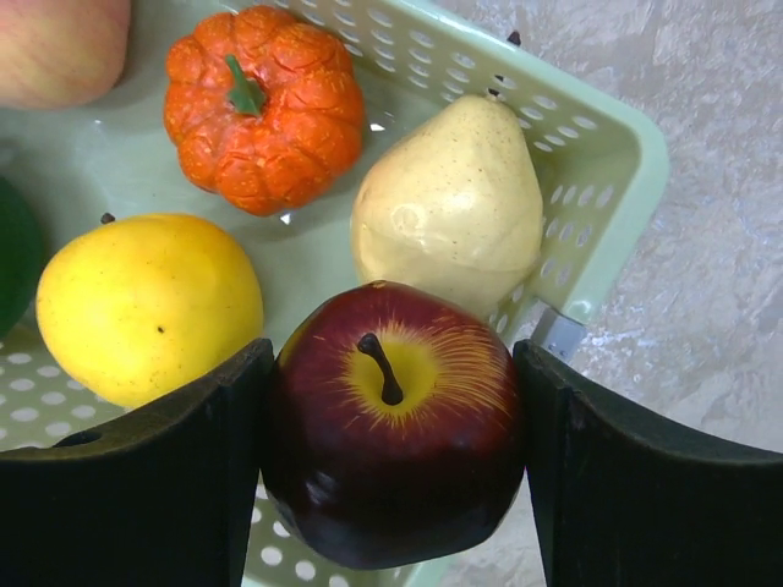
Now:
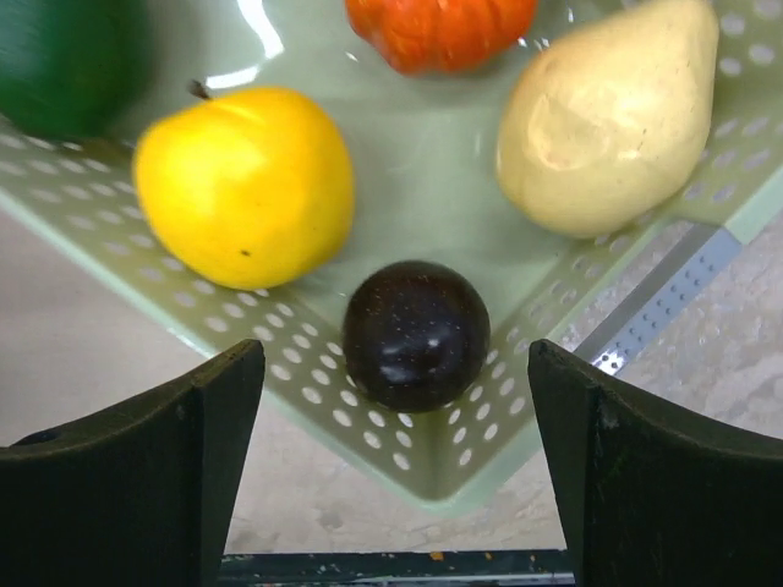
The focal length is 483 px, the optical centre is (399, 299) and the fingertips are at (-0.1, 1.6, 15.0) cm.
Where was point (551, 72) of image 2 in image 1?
[365, 202]
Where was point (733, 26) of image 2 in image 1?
[534, 113]
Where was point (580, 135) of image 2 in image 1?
[401, 256]
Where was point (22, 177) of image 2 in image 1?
out of view
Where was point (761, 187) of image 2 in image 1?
[585, 269]
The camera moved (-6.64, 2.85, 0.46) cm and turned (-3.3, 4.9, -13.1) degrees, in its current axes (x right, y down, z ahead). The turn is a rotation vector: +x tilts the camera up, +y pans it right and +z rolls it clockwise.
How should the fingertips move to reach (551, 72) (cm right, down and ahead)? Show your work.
In image 1: (365, 202)
Lens distortion: small
With the camera's turn undone = (365, 202) rotated by (3.3, -4.9, 13.1) degrees = (349, 162)
Parallax in x = 349 − 551 = -202 px
Pixels from centre = 349 − 399 = -50 px
Depth = (focal length × move right − pixels from centre × move ahead) ÷ parallax = (483 × (-6.64) − (-50) × 0.46) ÷ (-202) = (-3207.12 − (-23)) ÷ (-202) = -3184.12 ÷ (-202) = 15.8 cm
Right of the camera = (x − centre x) × depth ÷ focal length = (551 − 399) × 15.8 ÷ 483 = 5.0 cm
Down from the camera = (y − centre y) × depth ÷ focal length = (72 − 299) × 15.8 ÷ 483 = -7.4 cm
Offset = (right, down, depth) − fingertips = (5.0, -7.4, 15.8) − (-0.1, 1.6, 15.0) = (5.1, -9.0, 0.8) cm
Between the fingers? no
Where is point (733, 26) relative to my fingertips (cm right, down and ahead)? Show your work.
In image 1: (534, 113)
Lens distortion: small
With the camera's turn undone = (534, 113) rotated by (3.3, -4.9, 13.1) degrees = (535, 116)
Parallax in x = 535 − 733 = -198 px
Pixels from centre = 535 − 399 = 136 px
Depth = (focal length × move right − pixels from centre × move ahead) ÷ parallax = (483 × (-6.64) − 136 × 0.46) ÷ (-198) = (-3207.12 − 62.56) ÷ (-198) = -3269.68 ÷ (-198) = 16.5 cm
Right of the camera ≈ 11.6 cm
Down from the camera ≈ -9.5 cm
Offset = (right, down, depth) − fingertips = (11.6, -9.5, 16.5) − (-0.1, 1.6, 15.0) = (11.7, -11.1, 1.5) cm
Between the fingers? no
